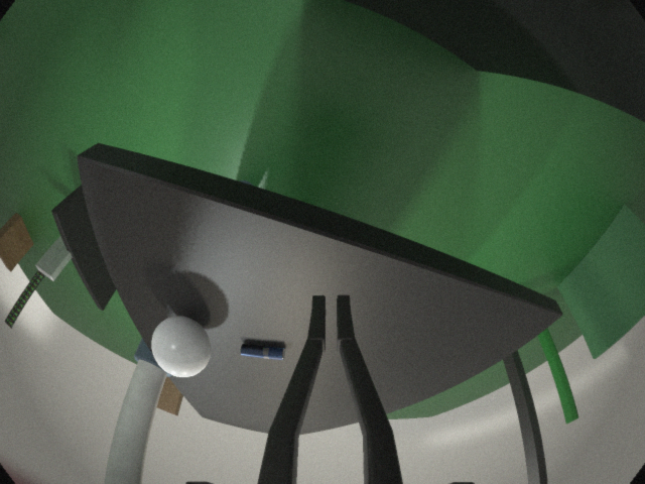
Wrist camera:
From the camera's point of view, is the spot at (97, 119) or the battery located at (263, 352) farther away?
spot at (97, 119)
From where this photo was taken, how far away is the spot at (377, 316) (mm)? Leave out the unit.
204
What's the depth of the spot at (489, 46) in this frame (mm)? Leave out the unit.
329
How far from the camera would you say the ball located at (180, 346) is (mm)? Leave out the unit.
187
